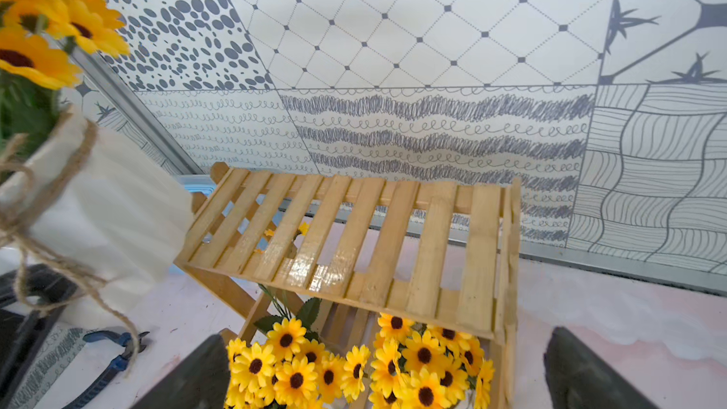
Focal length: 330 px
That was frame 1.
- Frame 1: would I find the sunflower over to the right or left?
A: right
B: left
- B
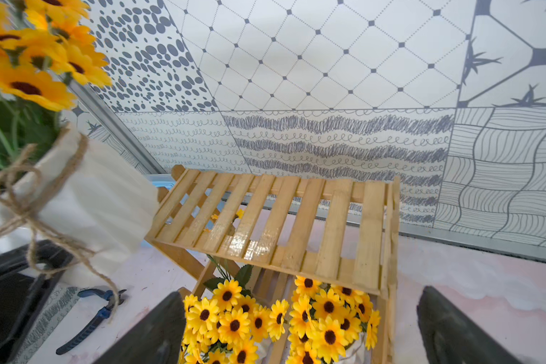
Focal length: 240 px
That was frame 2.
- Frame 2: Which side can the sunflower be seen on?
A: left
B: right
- A
